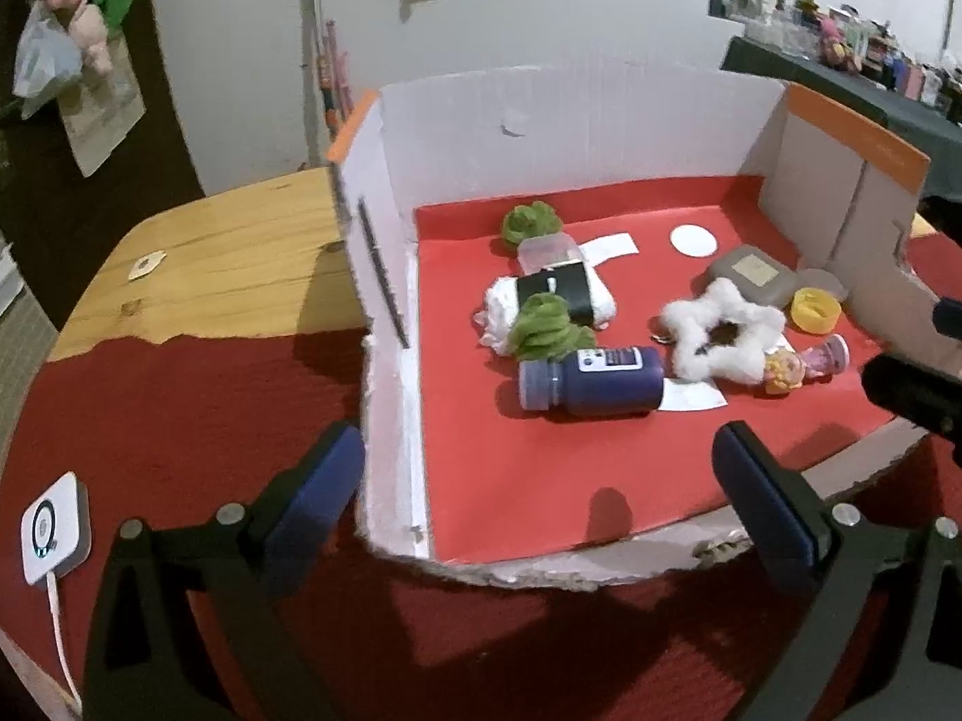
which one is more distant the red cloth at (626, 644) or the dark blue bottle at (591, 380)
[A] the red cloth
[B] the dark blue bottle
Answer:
[B] the dark blue bottle
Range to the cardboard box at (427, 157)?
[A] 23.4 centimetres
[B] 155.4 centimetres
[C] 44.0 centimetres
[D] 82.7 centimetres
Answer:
[A] 23.4 centimetres
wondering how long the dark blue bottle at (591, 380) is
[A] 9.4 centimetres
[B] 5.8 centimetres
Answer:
[B] 5.8 centimetres
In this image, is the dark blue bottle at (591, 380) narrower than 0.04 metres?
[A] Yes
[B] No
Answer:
[A] Yes
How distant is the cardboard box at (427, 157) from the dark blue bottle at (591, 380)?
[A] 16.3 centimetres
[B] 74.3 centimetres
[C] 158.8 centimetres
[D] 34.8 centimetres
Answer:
[A] 16.3 centimetres
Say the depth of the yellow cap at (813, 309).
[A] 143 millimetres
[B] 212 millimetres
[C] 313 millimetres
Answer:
[B] 212 millimetres
